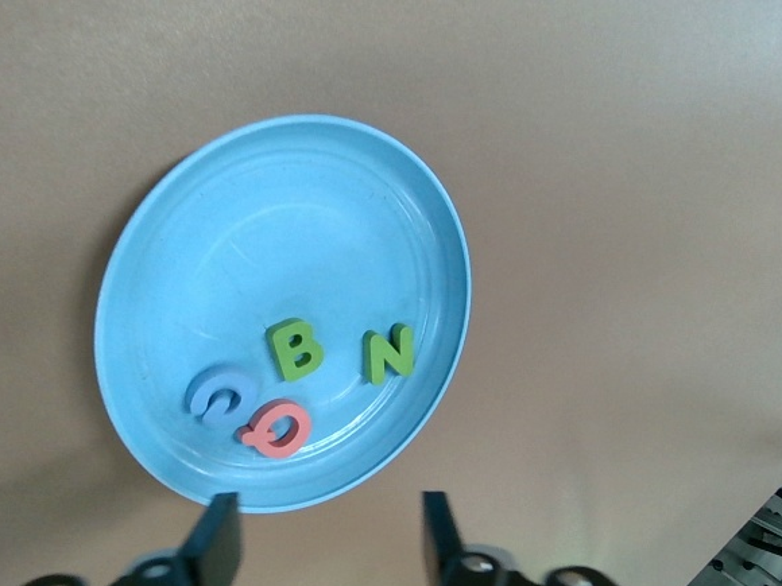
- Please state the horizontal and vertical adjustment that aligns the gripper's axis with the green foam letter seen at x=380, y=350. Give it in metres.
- 0.021m right and 0.030m up
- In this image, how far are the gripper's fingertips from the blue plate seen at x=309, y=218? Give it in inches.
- approx. 5.8in
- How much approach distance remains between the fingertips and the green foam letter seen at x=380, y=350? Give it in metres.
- approx. 0.136m
